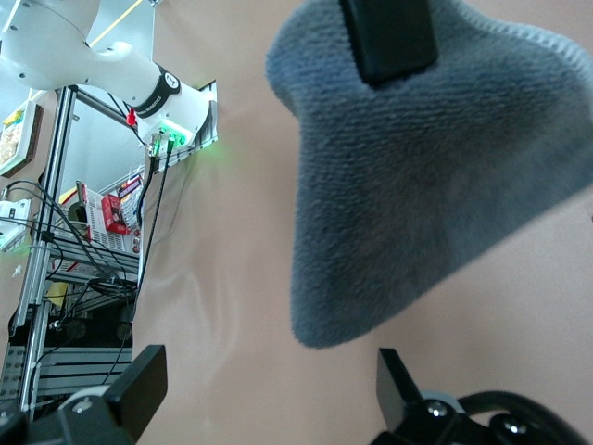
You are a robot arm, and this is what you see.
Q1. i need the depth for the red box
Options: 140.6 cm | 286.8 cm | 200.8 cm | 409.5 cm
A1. 200.8 cm

